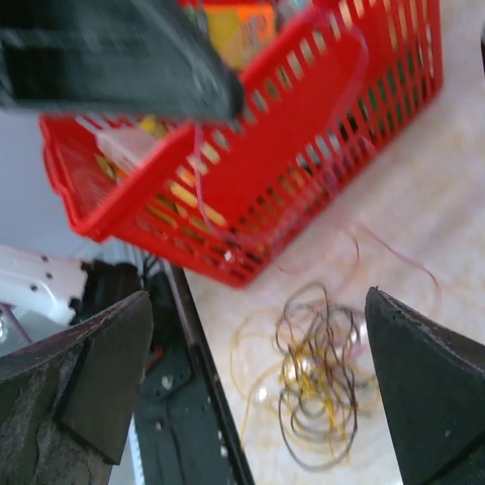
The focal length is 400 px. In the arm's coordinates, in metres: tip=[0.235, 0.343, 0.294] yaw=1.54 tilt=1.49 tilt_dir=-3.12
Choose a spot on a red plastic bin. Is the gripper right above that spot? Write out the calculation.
Red plastic bin: pixel (266, 179)
Spot straight below the gripper: (414, 424)
Error right in the picture ≈ -0.083 m
Error up in the picture ≈ 0.232 m
Picture right, in the arm's axes = (cos(yaw), sin(yaw)) = (cos(1.54), sin(1.54)) = (0.031, 1.000)
Picture up, in the arm's axes = (-sin(yaw), cos(yaw)) = (-1.000, 0.031)
Move = error right · picture right + error up · picture up = -0.083 · (0.031, 1.000) + 0.232 · (-1.000, 0.031) = (-0.235, -0.076) m
New position = tip + move = (0.235, 0.343) + (-0.235, -0.076) = (0.000, 0.267) m
Distance to move = √((-0.235)² + (-0.076)²) = 0.247 m
Lined up (within 0.02 m)? 0.247 ≥ 0.02, so no
